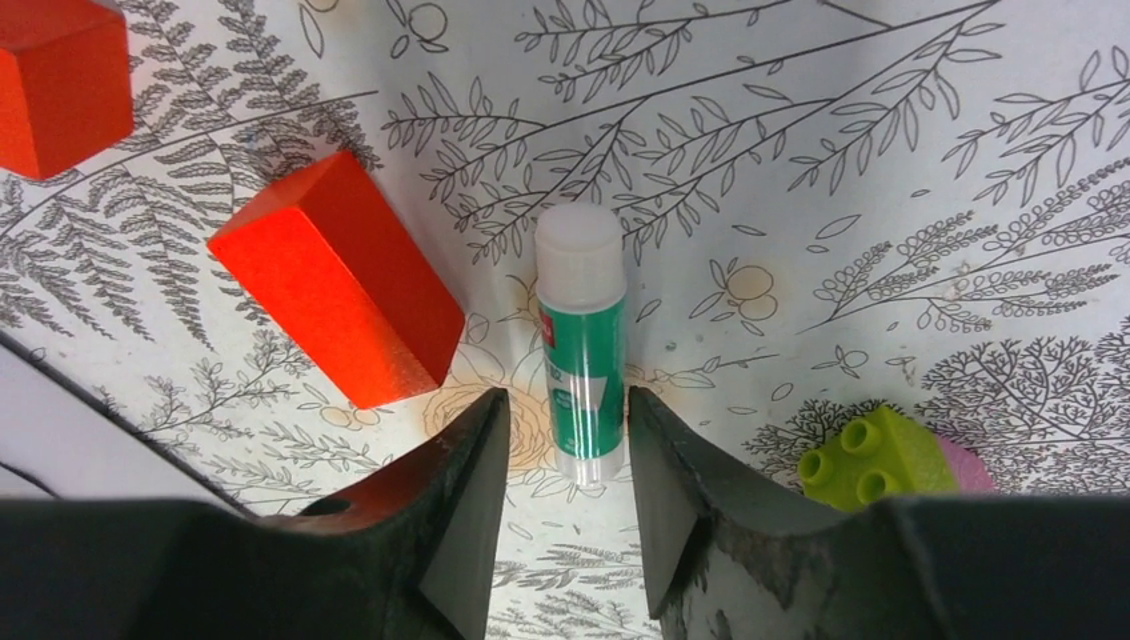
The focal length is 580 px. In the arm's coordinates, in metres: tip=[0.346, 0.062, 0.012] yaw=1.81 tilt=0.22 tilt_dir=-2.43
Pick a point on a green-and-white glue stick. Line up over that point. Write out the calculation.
Green-and-white glue stick: at (581, 350)
Going straight down, the gripper lands at: (567, 397)
Offset right in the image ~ 0.004 m
Offset up in the image ~ 0.024 m
Image right, in the arm's axes = (cos(yaw), sin(yaw)) = (cos(1.81), sin(1.81)) = (-0.237, 0.972)
Image up, in the arm's axes = (-sin(yaw), cos(yaw)) = (-0.972, -0.237)
Move = offset right * image right + offset up * image up = 0.004 * (-0.237, 0.972) + 0.024 * (-0.972, -0.237) = (-0.024, -0.002) m
New position = tip + move = (0.346, 0.062) + (-0.024, -0.002) = (0.322, 0.060) m
Length of the move = sqrt((-0.024)**2 + (-0.002)**2) = 0.024 m
Lined up before moving (within 0.02 m)? 0.024 >= 0.02, so no
